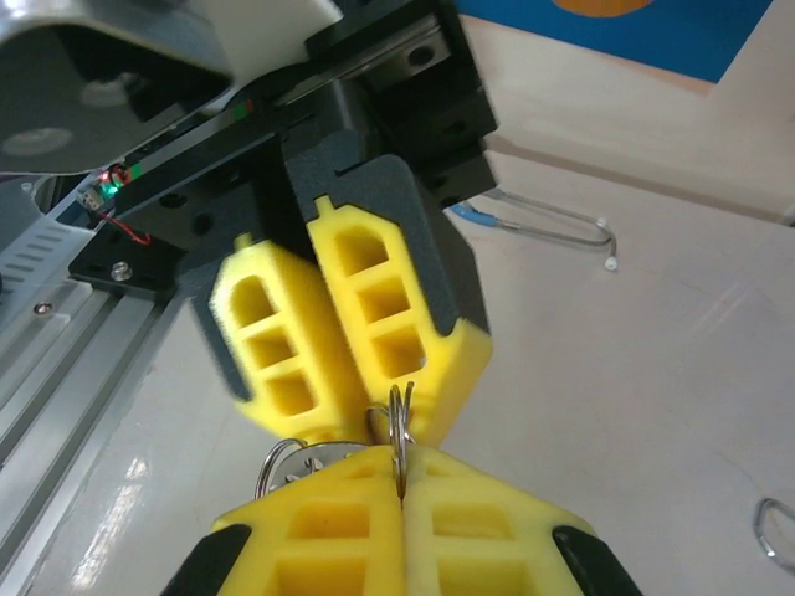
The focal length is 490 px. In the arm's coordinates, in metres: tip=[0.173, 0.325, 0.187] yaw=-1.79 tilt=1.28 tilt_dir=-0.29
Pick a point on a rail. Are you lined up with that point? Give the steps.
Rail: pixel (62, 384)
Going straight down, the gripper lands: below the picture
Offset right in the picture ≈ -0.156 m
Offset up in the picture ≈ 0.120 m
Picture right, in the arm's axes = (cos(yaw), sin(yaw)) = (cos(-1.79), sin(-1.79)) = (-0.217, -0.976)
Picture up, in the arm's axes = (-sin(yaw), cos(yaw)) = (0.976, -0.217)
Move = offset right · picture right + offset up · picture up = -0.156 · (-0.217, -0.976) + 0.120 · (0.976, -0.217) = (0.151, 0.126) m
New position = tip + move = (0.173, 0.325) + (0.151, 0.126) = (0.324, 0.451) m
Length of the move = √(0.151² + 0.126²) = 0.197 m
Lined up (within 0.02 m)? 0.197 ≥ 0.02, so no
